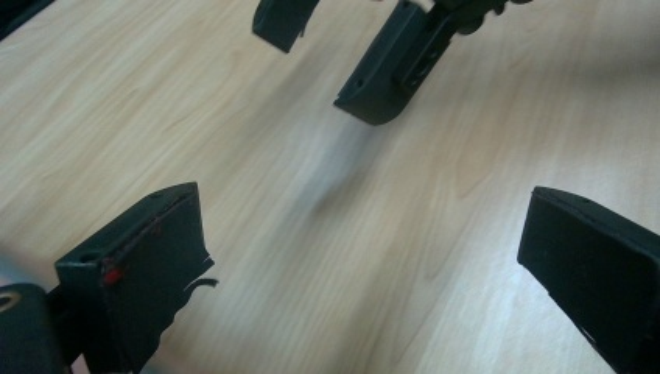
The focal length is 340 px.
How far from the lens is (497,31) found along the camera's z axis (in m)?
0.289

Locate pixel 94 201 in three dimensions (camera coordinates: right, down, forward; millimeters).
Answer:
(-172, 10, 245)

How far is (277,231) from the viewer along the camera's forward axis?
22.1 centimetres

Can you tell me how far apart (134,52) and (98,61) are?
35mm

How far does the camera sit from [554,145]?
23.2cm

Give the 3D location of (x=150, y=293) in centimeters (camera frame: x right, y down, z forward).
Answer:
(-3.6, 2.1, 6.8)

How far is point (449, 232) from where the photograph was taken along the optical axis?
210mm

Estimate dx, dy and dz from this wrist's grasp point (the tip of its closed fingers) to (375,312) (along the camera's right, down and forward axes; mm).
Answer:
(16, 64, 79)

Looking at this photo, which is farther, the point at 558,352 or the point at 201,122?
the point at 201,122

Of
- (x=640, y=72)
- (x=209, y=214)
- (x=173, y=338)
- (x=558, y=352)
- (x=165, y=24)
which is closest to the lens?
(x=558, y=352)

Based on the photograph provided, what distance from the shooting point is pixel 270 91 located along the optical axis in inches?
11.03

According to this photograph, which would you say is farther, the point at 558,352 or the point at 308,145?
the point at 308,145

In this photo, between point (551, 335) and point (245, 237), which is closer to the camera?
point (551, 335)

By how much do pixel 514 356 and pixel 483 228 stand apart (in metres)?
0.071

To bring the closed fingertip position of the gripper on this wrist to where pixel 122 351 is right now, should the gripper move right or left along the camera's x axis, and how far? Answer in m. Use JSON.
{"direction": "left", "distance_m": 0.047}

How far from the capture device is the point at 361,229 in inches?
8.51

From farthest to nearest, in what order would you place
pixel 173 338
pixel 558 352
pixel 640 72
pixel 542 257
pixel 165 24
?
pixel 165 24, pixel 640 72, pixel 173 338, pixel 558 352, pixel 542 257

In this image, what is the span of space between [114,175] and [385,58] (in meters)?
0.235

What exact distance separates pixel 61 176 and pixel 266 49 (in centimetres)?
19.6

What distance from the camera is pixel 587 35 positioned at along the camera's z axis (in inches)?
10.96

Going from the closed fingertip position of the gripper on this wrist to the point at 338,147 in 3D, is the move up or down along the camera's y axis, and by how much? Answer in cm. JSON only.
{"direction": "up", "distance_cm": 3.7}

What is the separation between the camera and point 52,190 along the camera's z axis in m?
0.253

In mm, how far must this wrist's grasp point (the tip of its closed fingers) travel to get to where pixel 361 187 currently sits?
117

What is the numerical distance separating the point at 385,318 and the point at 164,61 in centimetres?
29.1

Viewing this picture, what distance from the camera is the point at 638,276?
6.1 centimetres

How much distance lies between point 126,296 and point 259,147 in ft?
0.654

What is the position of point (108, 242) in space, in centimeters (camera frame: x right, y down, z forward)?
(-4.1, 1.0, 6.1)
